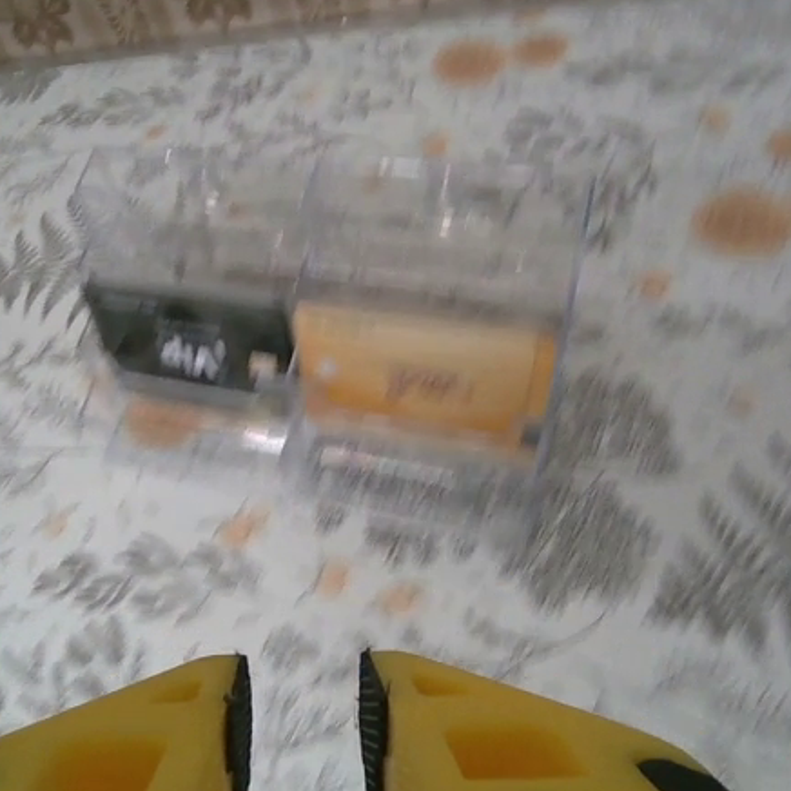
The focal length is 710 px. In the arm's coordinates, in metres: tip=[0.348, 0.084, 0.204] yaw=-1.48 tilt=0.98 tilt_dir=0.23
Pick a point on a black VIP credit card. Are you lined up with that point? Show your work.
Black VIP credit card: pixel (189, 338)
Where the gripper would land, going straight down: (416, 768)
Error right in the image ≈ -0.072 m
Error up in the image ≈ 0.158 m
Image right, in the arm's axes = (cos(yaw), sin(yaw)) = (cos(-1.48), sin(-1.48)) = (0.091, -0.996)
Image up, in the arm's axes = (-sin(yaw), cos(yaw)) = (0.996, 0.091)
Move = error right × image right + error up × image up = -0.072 × (0.091, -0.996) + 0.158 × (0.996, 0.091) = (0.151, 0.086) m
New position = tip + move = (0.348, 0.084) + (0.151, 0.086) = (0.499, 0.170) m
Length of the move = √(0.151² + 0.086²) = 0.174 m
Lined up (within 0.02 m)? 0.174 ≥ 0.02, so no
